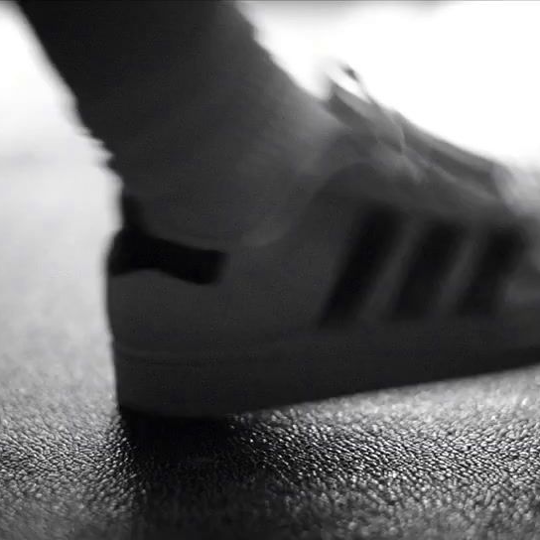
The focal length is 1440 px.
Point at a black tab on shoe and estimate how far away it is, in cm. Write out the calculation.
Location: (159, 252)
Edge pixels: (115, 236), (219, 275)
Apparent span = sqrt((219 - 115)^2 + (275 - 236)^2) = 111 px
Physical span: about 5.0 cm
Distance from the camera = focal length * physical span / apparent span = 1440 * 5.0 / 111 = 64.9 cm
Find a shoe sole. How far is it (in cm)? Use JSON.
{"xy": [347, 362], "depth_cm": 65.5}
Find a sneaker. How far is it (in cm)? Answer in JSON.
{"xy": [397, 275], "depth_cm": 65.9}
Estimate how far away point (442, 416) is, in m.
0.68
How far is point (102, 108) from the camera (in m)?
0.64
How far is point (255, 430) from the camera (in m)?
0.67
